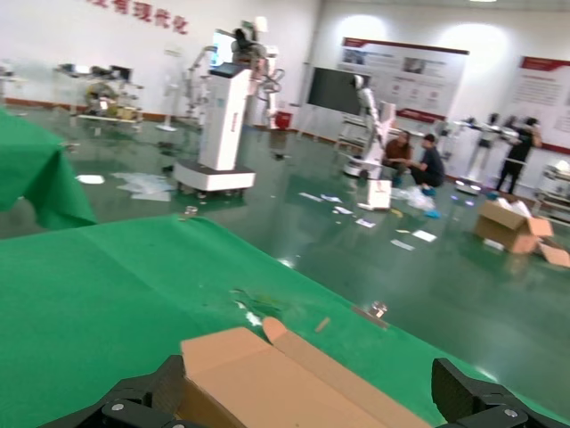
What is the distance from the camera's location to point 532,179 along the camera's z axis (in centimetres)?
533.6

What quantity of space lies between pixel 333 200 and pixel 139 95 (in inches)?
147.44

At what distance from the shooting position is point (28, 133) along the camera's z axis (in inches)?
48.40

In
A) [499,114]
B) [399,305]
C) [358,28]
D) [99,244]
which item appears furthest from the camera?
[358,28]

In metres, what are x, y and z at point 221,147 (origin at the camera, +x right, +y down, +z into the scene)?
(-0.535, -0.561, 2.851)

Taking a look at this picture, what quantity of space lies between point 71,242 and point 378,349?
0.589 m

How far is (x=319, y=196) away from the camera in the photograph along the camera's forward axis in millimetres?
3820

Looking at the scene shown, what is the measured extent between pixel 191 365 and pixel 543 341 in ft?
8.213

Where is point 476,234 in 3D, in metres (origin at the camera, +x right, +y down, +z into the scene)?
(2.059, 0.192, 3.759)

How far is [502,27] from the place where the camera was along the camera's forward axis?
17.922 feet

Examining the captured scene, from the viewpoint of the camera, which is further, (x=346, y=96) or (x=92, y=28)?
(x=346, y=96)

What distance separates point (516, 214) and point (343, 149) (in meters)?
3.216

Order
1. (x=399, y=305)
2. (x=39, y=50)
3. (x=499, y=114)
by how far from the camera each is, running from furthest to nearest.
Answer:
(x=499, y=114) → (x=39, y=50) → (x=399, y=305)

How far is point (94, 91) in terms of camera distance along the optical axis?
496.1 cm

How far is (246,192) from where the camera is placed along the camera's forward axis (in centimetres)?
349.6

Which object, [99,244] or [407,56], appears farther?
[407,56]

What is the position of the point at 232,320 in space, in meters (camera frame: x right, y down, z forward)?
(-0.087, 0.168, 0.564)

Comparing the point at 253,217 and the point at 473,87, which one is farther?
the point at 473,87

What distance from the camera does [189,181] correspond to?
9.681ft

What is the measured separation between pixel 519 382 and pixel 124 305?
198.0 cm

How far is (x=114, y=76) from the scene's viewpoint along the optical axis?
5.043m

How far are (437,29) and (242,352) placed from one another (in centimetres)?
696.3

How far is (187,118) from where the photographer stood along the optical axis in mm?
5927
